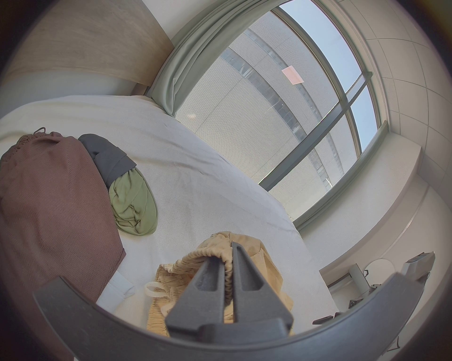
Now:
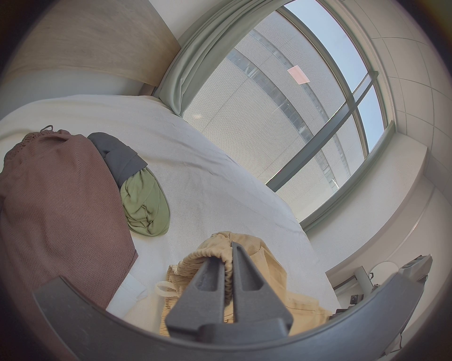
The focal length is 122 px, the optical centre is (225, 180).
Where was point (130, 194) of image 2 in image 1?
[118, 194]
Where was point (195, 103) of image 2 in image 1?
[188, 103]
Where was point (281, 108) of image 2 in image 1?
[275, 108]
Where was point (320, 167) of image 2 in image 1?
[314, 166]
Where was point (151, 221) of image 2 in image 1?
[138, 221]
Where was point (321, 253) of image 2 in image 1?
[315, 251]
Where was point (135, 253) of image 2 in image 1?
[122, 251]
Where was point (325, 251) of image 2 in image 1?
[319, 249]
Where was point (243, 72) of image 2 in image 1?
[238, 71]
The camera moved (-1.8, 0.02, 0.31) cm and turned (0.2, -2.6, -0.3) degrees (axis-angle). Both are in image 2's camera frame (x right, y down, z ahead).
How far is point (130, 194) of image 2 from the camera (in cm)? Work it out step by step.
In image 1: (118, 194)
Lens distortion: too large to triangulate
Estimated depth ≈ 18.4 cm
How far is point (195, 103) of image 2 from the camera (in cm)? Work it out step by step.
In image 1: (188, 103)
Lens distortion: too large to triangulate
Estimated depth ≈ 98.5 cm
